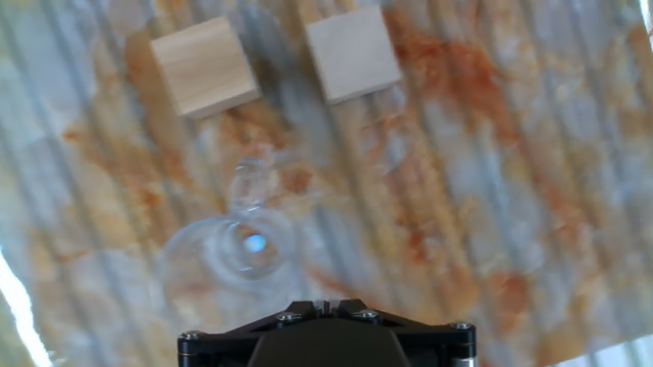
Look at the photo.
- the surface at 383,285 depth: 43.9 cm
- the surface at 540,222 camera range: 43.9 cm
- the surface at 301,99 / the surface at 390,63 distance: 9.6 cm
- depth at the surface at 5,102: 40.8 cm
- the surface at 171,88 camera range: 35.4 cm
